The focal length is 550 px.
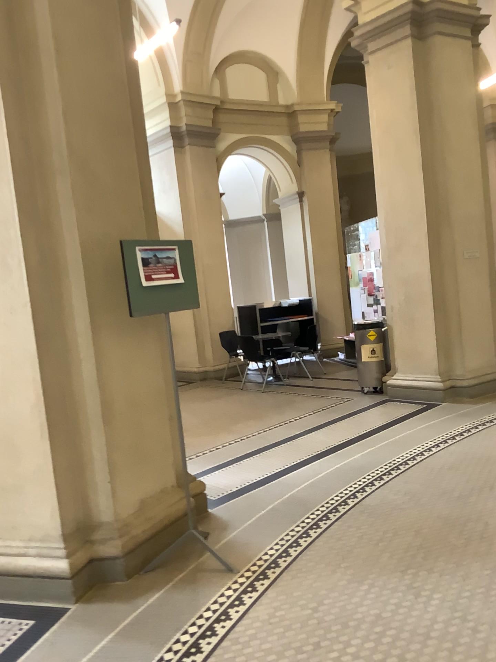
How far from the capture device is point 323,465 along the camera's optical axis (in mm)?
4387

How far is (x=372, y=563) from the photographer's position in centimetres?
283

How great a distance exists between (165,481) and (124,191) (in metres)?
1.75

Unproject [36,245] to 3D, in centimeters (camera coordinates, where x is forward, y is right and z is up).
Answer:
(286, -111, 44)

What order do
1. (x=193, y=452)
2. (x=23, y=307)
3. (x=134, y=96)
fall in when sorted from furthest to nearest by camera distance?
(x=193, y=452) > (x=134, y=96) > (x=23, y=307)

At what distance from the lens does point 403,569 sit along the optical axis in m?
2.75

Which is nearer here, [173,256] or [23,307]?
[23,307]

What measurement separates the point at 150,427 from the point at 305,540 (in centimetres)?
112

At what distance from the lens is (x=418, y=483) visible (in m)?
3.80

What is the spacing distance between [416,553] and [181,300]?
1.86 metres

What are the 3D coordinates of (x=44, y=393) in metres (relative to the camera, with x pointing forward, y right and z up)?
(2.82, -1.06, -0.33)

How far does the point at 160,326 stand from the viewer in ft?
11.0

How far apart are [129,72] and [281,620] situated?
3258 mm

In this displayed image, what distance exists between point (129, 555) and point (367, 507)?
1.52 m

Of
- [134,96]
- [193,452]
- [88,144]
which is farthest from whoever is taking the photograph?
[193,452]

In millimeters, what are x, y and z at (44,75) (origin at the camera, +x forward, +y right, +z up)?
(2846, -1067, 1320)

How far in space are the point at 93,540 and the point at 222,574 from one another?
2.40 feet

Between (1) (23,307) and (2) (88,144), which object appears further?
(2) (88,144)

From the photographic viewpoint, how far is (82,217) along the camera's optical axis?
2965 millimetres

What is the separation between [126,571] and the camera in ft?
9.73

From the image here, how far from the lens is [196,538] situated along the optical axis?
331cm

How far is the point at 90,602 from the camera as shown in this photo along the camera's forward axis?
2.77m
